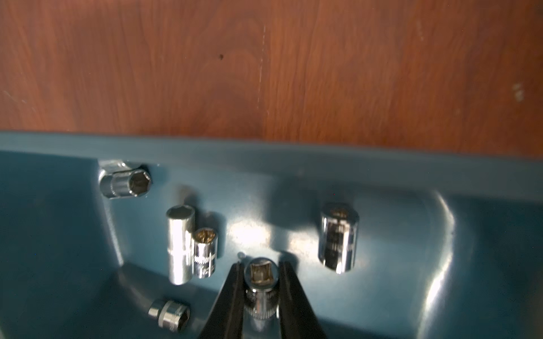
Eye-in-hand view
From the viewpoint of this photo, the stored sockets at [179, 243] is 11.6 centimeters away.
Between point [189, 94] and the held socket at [260, 275], the one lying at greater depth is point [189, 94].
The range from the camera to point [306, 98] is 9.1 centimeters.
